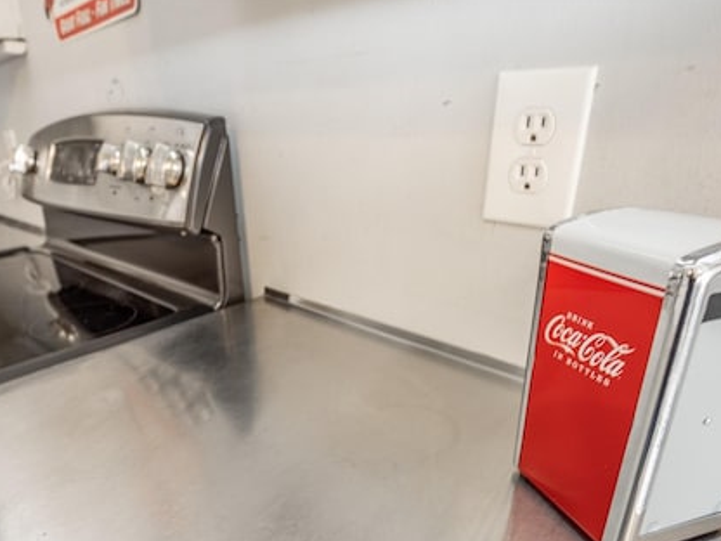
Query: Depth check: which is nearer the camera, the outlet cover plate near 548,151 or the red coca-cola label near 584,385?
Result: The red coca-cola label.
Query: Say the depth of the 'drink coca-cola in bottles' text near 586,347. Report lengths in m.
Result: About 0.378 m.
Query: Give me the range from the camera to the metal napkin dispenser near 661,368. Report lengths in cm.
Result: About 33.3 cm.
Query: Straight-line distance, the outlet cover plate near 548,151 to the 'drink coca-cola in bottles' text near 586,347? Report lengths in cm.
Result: About 19.5 cm.
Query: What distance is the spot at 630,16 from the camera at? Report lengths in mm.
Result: About 435 mm.
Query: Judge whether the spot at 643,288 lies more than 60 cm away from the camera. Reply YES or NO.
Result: NO.
